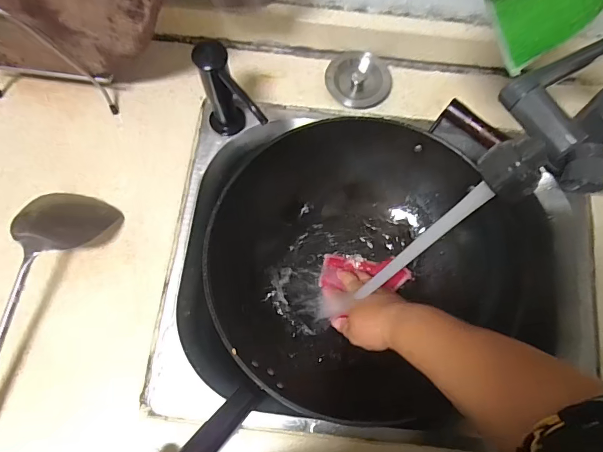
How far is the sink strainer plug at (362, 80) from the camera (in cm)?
53.2
